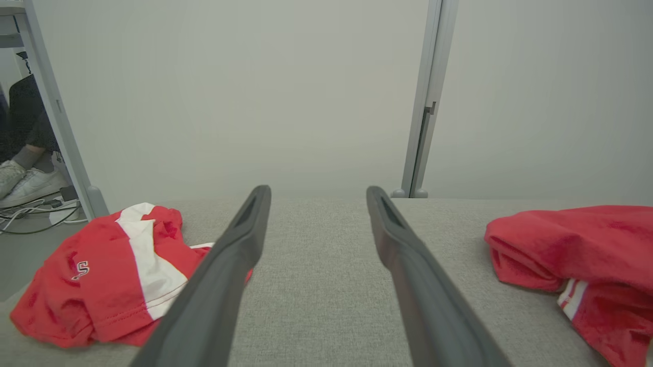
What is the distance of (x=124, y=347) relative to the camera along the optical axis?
0.21m

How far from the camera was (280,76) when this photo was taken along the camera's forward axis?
2.071 ft

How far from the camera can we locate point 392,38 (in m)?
0.60

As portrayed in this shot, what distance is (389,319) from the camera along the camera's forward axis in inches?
9.12

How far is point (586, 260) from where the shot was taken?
21.1 cm

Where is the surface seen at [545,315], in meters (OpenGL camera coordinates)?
(0.212, -0.134, -0.233)

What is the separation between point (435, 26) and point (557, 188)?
0.63 metres

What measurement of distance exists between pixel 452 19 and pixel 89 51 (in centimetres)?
90.3

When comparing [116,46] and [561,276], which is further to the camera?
[116,46]

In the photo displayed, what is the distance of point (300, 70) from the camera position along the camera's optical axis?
2.055ft

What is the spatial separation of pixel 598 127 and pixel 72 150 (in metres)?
1.53

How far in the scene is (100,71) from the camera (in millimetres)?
620

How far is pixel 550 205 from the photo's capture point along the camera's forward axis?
45.2 cm

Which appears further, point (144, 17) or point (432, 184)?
point (432, 184)

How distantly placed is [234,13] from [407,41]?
1.372 feet

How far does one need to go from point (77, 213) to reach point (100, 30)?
0.95 meters

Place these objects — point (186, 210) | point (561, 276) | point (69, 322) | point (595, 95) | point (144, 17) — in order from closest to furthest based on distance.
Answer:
1. point (69, 322)
2. point (561, 276)
3. point (186, 210)
4. point (144, 17)
5. point (595, 95)

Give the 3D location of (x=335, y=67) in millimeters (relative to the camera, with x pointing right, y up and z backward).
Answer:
(22, 277, -624)

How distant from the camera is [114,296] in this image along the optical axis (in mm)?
210

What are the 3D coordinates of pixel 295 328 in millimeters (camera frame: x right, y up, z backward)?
(-29, -137, -224)

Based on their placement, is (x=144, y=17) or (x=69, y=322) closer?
(x=69, y=322)

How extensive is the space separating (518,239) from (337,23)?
56.8cm

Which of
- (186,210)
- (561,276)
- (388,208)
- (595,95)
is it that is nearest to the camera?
(388,208)
